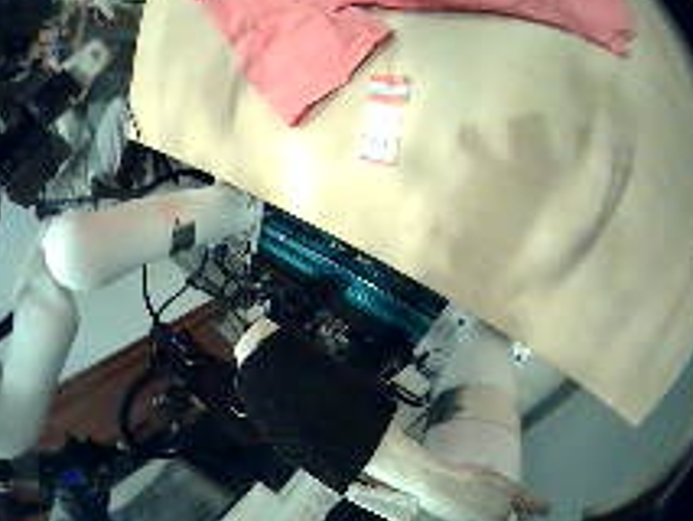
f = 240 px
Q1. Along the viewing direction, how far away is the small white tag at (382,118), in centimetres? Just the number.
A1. 24.1

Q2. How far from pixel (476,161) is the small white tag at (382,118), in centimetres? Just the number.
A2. 10.5

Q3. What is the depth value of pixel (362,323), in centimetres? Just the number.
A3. 41.1

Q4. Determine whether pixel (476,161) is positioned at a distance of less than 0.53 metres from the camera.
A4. Yep

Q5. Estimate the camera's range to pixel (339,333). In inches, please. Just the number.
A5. 17.6

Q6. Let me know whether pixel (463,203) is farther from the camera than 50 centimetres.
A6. Nope

